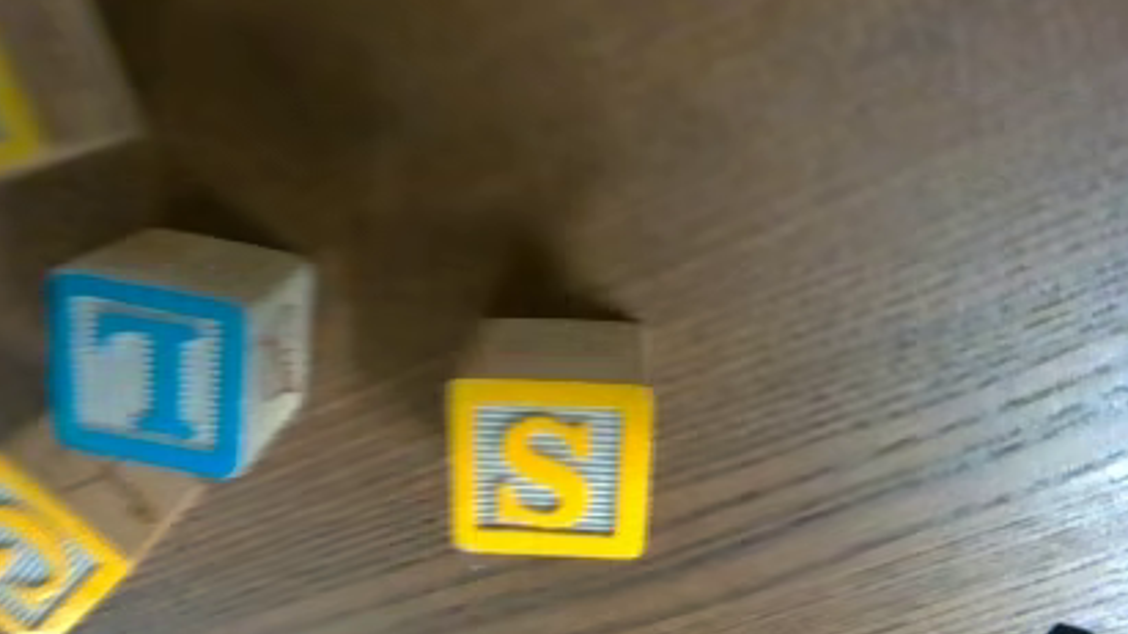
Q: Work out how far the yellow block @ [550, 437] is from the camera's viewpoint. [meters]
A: The yellow block @ [550, 437] sits about 0.139 m away.
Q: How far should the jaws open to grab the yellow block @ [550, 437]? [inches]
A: Just about 1.2 in.
